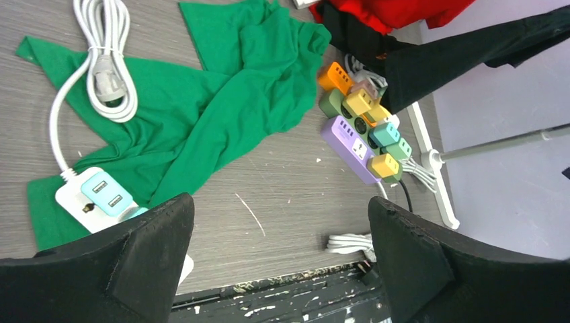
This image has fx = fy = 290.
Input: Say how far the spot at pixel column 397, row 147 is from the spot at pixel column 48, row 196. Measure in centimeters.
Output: 55.4 cm.
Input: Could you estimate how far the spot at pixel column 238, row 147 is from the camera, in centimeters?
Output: 42.0 cm.
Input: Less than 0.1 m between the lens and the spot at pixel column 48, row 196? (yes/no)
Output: No.
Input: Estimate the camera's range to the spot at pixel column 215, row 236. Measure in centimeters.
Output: 39.8 cm.
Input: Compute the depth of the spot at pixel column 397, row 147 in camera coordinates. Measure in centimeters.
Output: 58.3 cm.
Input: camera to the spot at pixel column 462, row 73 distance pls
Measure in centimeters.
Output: 43.0 cm.
